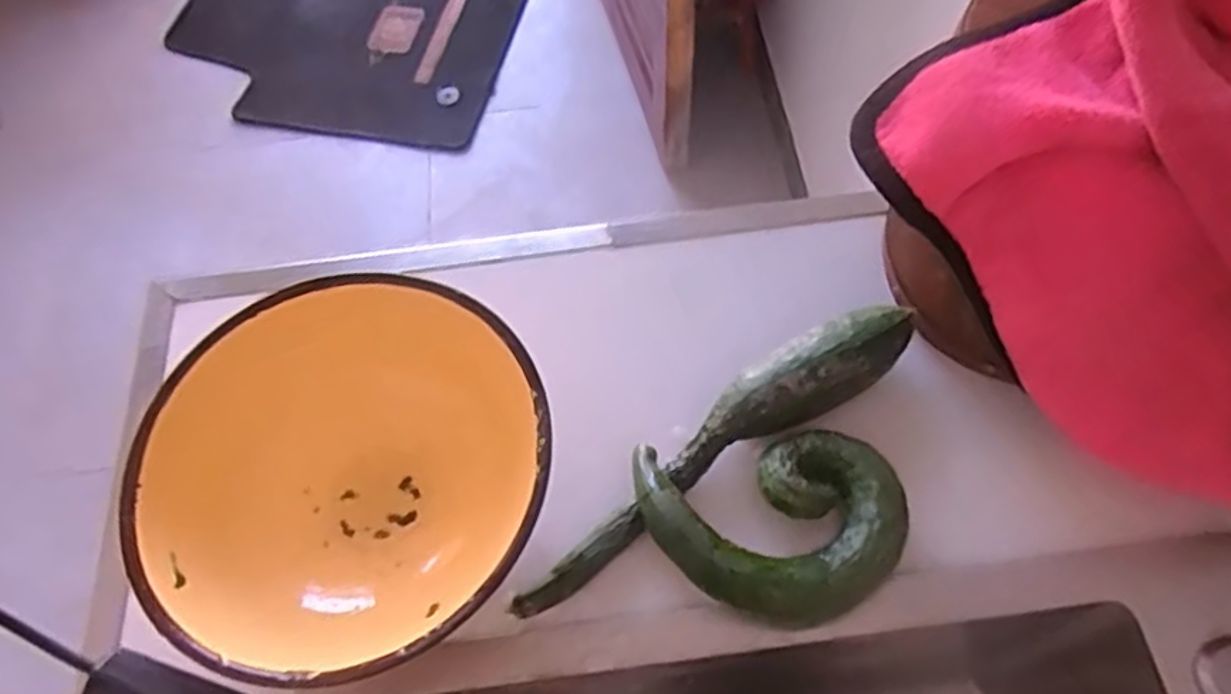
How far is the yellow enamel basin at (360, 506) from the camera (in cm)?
38.9
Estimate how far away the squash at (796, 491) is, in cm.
38.9
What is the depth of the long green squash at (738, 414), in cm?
41.0
